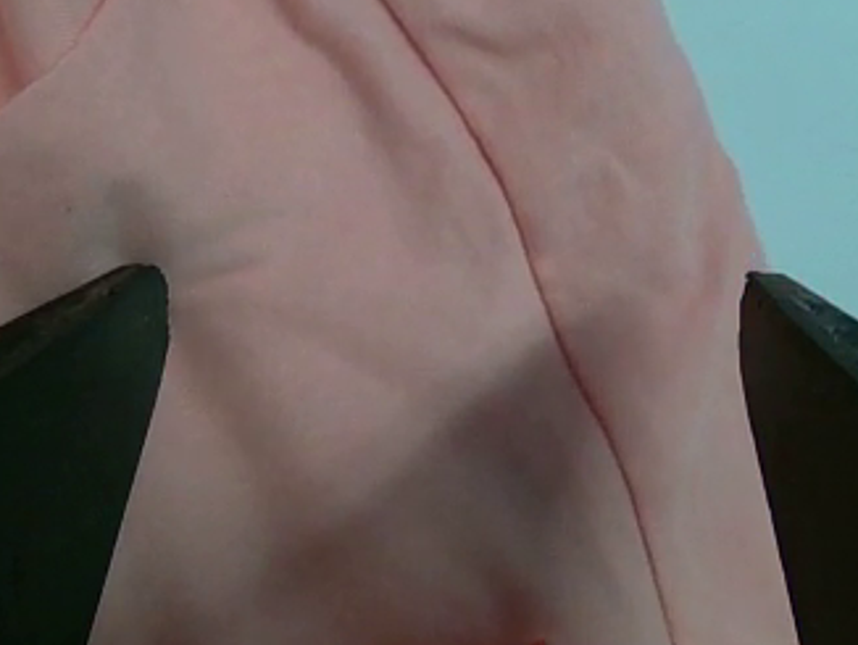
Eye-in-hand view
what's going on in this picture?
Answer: a close-up of a wrinkled pink cloth with a seam or fold line running down it, seen between two dark gripper fingers over a light blue surface.
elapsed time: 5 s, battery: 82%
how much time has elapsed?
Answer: 5 seconds
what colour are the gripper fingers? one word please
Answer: black
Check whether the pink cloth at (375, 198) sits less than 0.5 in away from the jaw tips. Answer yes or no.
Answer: No.
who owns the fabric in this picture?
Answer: can't tell from the photo
